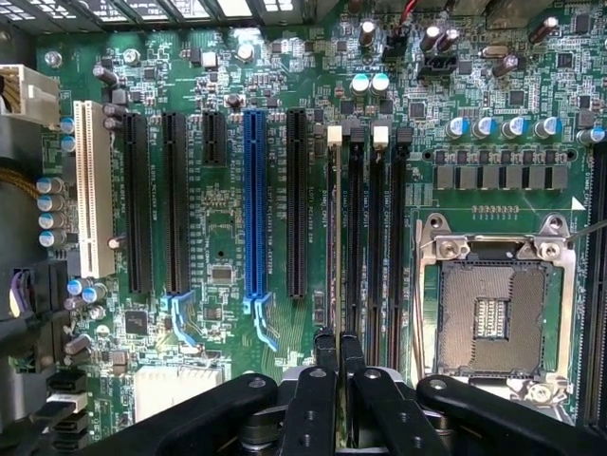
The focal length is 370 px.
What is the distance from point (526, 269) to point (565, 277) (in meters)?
0.019

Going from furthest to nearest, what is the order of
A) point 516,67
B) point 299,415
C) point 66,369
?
1. point 66,369
2. point 516,67
3. point 299,415

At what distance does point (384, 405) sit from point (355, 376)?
2.1 centimetres

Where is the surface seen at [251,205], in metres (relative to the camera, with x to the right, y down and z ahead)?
(-0.025, -0.013, 0.181)

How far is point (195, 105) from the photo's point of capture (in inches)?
7.33

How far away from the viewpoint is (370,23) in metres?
0.165

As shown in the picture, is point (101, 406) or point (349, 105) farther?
point (101, 406)

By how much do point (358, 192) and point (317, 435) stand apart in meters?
0.124

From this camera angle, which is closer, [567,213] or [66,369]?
[567,213]

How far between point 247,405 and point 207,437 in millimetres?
12

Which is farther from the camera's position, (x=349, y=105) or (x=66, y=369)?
(x=66, y=369)

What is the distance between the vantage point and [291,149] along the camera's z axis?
0.178 m

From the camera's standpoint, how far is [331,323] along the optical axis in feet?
0.623

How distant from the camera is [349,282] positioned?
0.185 metres

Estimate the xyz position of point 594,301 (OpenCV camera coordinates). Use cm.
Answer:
(13.8, 3.3, 17.4)

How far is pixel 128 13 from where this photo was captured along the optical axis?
17.2 centimetres

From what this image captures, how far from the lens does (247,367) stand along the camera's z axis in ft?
0.643

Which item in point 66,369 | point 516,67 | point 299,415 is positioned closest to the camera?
point 299,415

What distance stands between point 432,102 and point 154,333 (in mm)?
184

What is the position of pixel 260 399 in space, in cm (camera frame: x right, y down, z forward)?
(-1.1, 4.3, 9.5)

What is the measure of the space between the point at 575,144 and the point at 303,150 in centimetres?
12.8

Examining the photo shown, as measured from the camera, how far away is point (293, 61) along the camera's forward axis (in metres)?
0.181

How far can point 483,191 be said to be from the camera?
0.179 m
